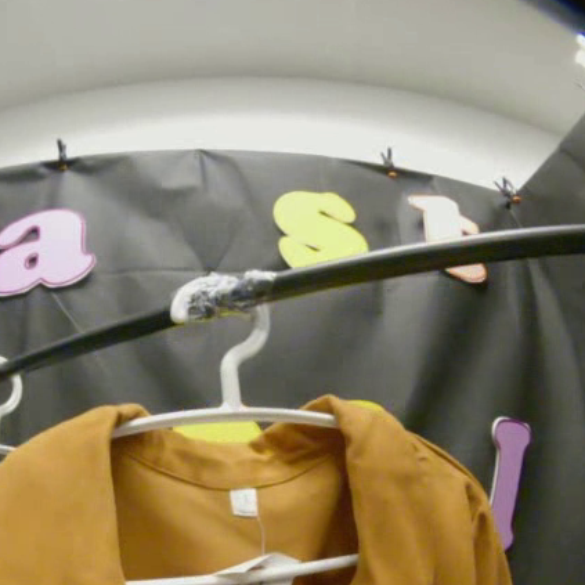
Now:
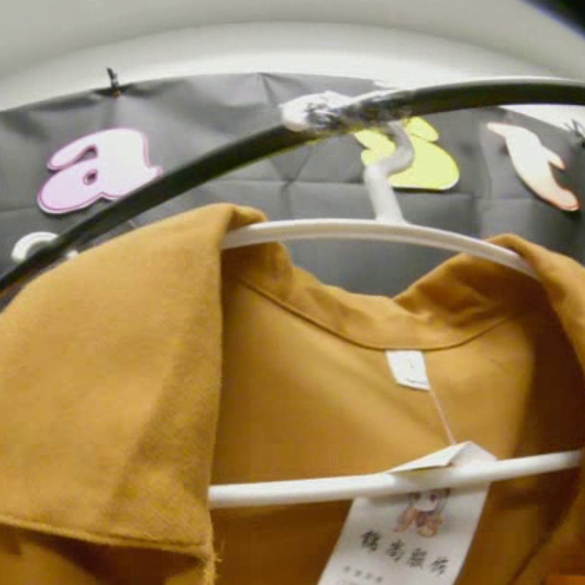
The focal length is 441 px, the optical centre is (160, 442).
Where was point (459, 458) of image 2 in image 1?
[266, 563]
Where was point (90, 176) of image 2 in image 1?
[31, 259]
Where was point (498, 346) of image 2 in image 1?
[316, 479]
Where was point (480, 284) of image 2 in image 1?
[308, 432]
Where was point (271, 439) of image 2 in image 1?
[145, 554]
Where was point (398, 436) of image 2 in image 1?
[229, 548]
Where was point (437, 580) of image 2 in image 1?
out of view
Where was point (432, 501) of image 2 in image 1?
out of view
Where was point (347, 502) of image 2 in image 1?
out of view
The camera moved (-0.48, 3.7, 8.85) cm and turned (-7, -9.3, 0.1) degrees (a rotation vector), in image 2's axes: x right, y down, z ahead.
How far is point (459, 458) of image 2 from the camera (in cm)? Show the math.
In image 1: (266, 563)
Lens distortion: too large to triangulate
Depth ~ 11.3 cm
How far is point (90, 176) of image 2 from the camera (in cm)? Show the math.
In image 1: (31, 259)
Lens distortion: too large to triangulate
Depth ~ 60.0 cm
